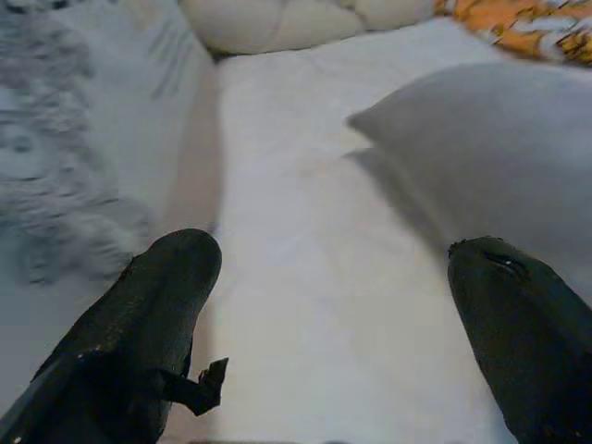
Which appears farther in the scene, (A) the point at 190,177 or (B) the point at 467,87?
(A) the point at 190,177

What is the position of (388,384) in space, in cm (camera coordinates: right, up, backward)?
(6.8, -12.2, -29.2)

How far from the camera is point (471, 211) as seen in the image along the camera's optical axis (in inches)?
12.20

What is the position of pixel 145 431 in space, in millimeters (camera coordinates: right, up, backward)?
(-27, -36, -67)

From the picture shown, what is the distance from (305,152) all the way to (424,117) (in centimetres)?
22.0

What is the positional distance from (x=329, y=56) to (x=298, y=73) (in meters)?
0.111

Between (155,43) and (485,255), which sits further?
(155,43)

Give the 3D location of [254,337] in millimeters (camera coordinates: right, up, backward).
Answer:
(-39, -98, -333)

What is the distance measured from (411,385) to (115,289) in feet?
0.899

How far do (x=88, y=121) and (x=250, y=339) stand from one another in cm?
22.9

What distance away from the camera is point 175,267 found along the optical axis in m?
0.079

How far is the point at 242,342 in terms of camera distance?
33.0 centimetres

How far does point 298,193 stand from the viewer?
0.489m

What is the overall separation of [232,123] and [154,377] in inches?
25.86

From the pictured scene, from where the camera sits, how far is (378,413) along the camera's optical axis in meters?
0.277

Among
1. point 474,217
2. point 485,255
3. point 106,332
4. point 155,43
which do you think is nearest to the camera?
point 106,332

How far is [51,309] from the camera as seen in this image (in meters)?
0.209

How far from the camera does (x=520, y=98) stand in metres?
0.328

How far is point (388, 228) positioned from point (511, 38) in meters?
0.699

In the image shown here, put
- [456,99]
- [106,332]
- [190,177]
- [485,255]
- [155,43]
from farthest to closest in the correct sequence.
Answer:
1. [155,43]
2. [190,177]
3. [456,99]
4. [485,255]
5. [106,332]

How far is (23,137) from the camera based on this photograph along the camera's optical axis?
9.49 inches

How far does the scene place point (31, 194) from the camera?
0.226m

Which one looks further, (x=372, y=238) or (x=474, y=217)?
(x=372, y=238)
